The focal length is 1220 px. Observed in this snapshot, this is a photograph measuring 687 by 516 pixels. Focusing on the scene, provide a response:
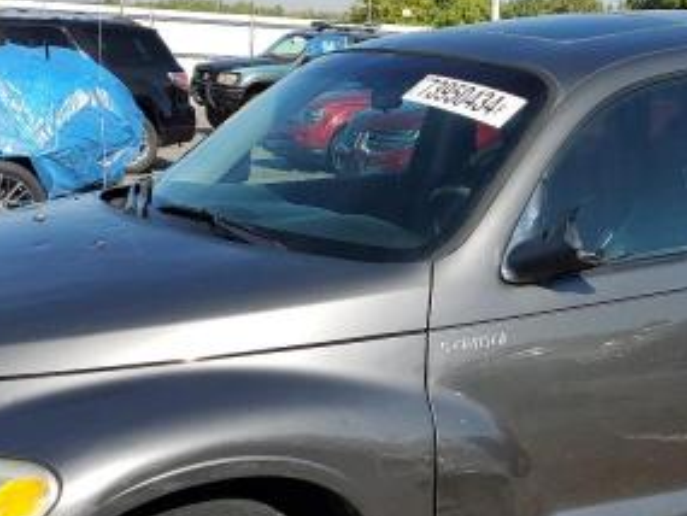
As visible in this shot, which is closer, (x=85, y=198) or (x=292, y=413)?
(x=292, y=413)

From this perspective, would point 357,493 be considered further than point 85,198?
No

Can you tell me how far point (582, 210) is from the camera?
10.8 ft

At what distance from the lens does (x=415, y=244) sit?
3149mm

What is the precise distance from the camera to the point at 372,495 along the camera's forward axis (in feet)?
9.48

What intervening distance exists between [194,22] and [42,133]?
73.0 ft

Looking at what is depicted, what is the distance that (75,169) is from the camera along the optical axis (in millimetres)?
9643

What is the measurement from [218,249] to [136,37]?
11920 mm

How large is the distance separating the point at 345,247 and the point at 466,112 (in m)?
0.56

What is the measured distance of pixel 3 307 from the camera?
291cm

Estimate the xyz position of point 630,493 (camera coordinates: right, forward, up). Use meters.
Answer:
(0.81, 3.36, -0.66)

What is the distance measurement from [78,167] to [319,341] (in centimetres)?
710

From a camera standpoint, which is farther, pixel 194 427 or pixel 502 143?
pixel 502 143

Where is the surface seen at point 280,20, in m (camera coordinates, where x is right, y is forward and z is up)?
(-1.66, 33.42, 6.36)

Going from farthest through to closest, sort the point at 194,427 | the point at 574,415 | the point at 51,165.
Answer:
the point at 51,165 > the point at 574,415 > the point at 194,427

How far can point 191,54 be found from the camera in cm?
3081

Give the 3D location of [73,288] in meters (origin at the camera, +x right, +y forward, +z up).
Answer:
(-0.66, 3.00, -0.08)

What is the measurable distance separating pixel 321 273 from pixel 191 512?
2.21 ft

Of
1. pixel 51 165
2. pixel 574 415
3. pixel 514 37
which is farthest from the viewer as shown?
pixel 51 165

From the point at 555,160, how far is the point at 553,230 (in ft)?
0.70

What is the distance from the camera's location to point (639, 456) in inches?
132

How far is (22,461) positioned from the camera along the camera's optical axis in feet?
8.42

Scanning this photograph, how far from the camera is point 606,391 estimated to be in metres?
3.24
